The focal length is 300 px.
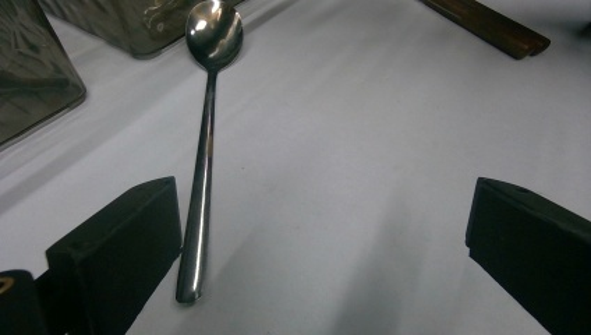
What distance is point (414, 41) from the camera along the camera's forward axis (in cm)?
23.4

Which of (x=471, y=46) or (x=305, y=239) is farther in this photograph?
(x=471, y=46)

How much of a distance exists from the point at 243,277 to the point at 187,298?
21mm

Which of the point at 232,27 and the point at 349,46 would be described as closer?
the point at 232,27

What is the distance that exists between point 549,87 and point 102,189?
0.284 m

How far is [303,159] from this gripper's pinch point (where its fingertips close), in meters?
0.042

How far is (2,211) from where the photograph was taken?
12.4 cm

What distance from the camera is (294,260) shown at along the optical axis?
12.2 cm

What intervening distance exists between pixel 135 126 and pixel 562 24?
1.182 ft

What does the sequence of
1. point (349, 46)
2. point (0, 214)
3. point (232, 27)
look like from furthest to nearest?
point (349, 46) > point (232, 27) > point (0, 214)

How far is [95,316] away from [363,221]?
0.346ft

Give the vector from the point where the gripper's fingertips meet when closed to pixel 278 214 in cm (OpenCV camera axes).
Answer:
(-1.7, 1.3, 2.1)

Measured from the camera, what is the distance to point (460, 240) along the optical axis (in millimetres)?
134

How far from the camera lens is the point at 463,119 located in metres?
0.184

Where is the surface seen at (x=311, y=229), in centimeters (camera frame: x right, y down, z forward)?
(0.7, 2.7, 13.1)

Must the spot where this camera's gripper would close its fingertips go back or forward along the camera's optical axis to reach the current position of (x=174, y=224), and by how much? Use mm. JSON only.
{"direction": "back", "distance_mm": 32}

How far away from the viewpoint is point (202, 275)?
0.379ft

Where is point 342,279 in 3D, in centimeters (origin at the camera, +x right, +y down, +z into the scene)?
(1.8, 4.4, 11.9)

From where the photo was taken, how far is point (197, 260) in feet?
0.387

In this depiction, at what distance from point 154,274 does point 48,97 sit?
0.422 feet

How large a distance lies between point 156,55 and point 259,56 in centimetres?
6.6

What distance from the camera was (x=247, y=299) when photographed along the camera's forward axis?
0.112 metres

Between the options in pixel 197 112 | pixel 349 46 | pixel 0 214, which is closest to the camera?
pixel 0 214

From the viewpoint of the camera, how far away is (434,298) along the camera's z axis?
11.8 cm

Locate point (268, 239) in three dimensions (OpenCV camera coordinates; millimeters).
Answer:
(-12, 30, 127)

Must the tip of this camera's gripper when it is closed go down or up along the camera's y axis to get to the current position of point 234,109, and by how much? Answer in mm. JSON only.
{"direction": "up", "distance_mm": 40}

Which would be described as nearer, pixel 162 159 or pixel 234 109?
pixel 162 159
